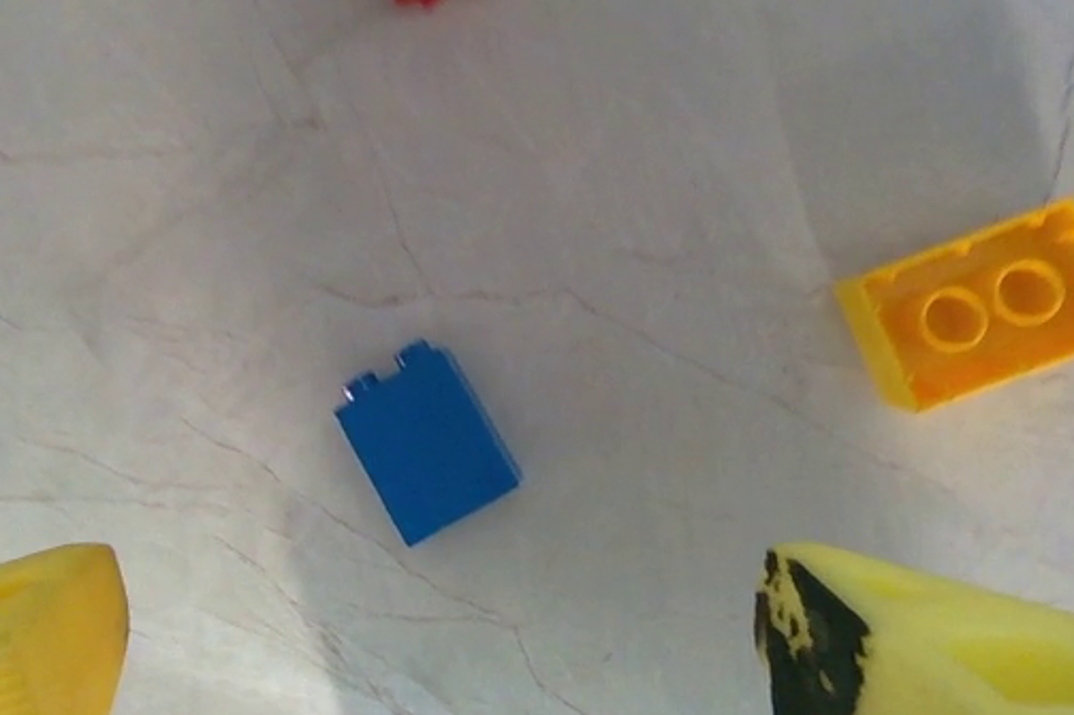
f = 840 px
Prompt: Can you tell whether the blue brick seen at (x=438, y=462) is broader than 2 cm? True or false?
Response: true

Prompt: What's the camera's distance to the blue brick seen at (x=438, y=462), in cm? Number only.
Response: 20.5

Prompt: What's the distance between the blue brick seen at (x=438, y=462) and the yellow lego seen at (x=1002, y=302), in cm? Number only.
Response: 13.0

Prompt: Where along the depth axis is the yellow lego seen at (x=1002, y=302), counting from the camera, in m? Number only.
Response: 0.179

